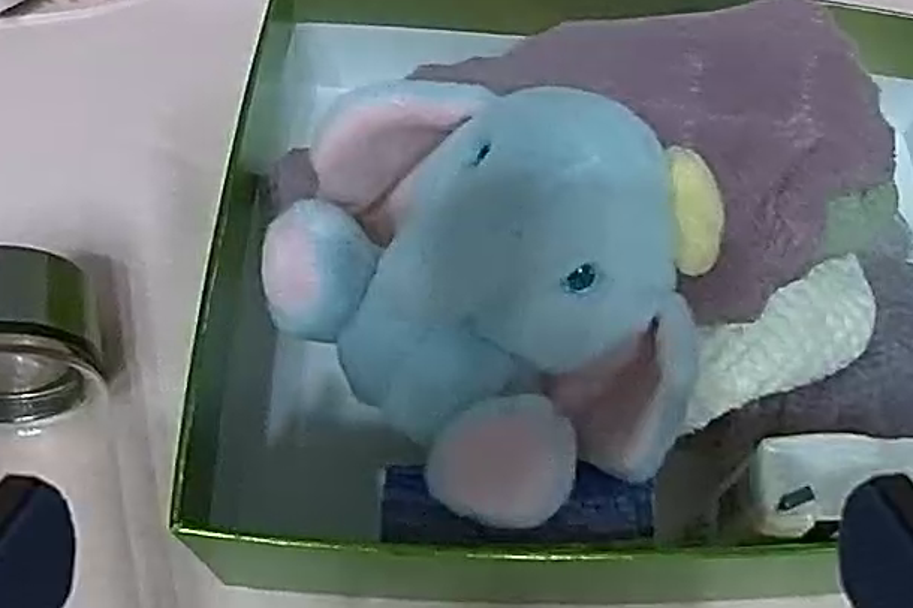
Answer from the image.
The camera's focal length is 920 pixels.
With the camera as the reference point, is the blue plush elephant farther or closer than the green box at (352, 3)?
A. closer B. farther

A

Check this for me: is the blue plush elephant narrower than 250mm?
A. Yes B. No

A

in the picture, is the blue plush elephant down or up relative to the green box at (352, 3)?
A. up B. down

B

